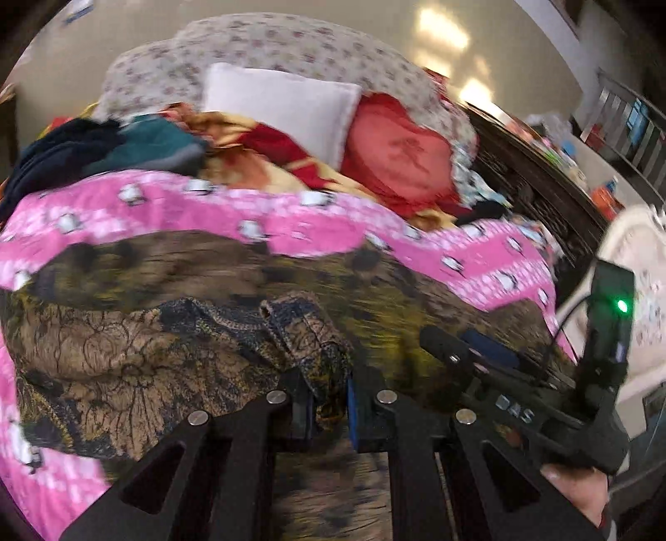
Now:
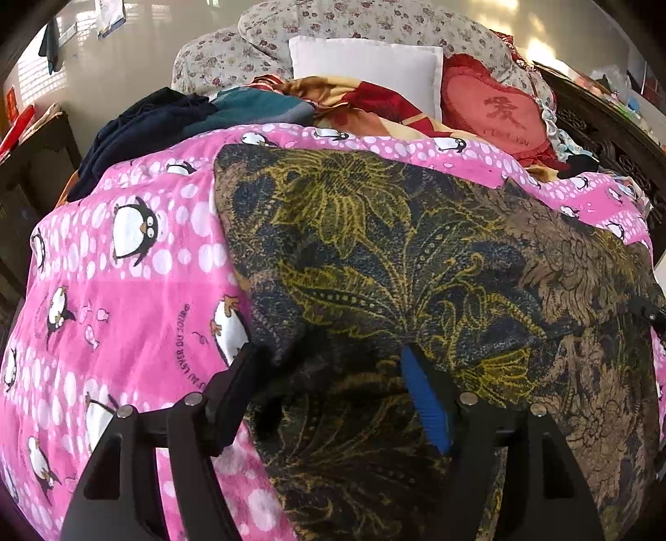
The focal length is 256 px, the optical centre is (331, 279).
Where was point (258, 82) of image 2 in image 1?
[170, 110]
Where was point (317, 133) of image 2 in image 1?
[187, 187]
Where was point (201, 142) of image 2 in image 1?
[92, 189]
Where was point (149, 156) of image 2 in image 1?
[52, 197]
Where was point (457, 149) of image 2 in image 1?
[323, 205]
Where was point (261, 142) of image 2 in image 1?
[135, 197]
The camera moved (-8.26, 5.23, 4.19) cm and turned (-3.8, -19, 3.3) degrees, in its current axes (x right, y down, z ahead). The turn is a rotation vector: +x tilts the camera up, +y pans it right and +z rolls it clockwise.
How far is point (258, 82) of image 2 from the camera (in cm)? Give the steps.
Match in image 1: (170, 110)
Lens distortion: too large to triangulate
Depth by eye ≈ 46.3 cm
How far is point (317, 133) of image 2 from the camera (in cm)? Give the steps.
Match in image 1: (187, 187)
Lens distortion: too large to triangulate
Depth by eye ≈ 30.5 cm
